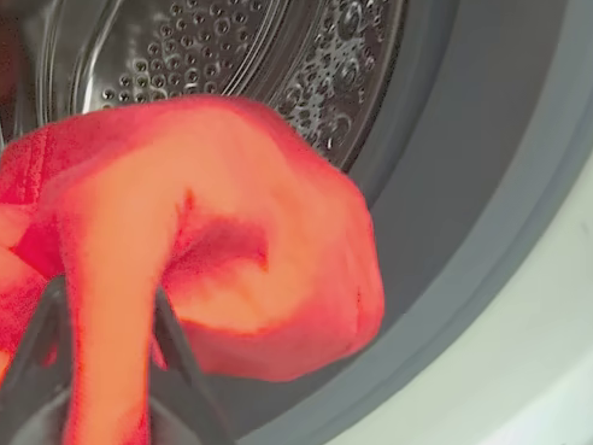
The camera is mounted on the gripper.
Query: ok so the clothes at (212, 232) and pixel (448, 392), which one is further away from the camera in this shot
Result: Pixel (448, 392)
Query: Where along the depth axis is pixel (565, 281), counting from the camera, in inches?
Result: Approx. 8.5 inches
Query: How much more distant than pixel (100, 188) is pixel (457, 175), in inches?
Result: Approx. 3.8 inches
Query: Please compare pixel (159, 427) and pixel (424, 379) and say which is nearer to the camera.
Result: Pixel (159, 427)
Query: Camera-to-pixel (107, 293) range, in inches?
Result: Approx. 3.1 inches
Query: Pixel (159, 427) and the clothes at (212, 232): distance, in inches?
Result: Approx. 1.6 inches
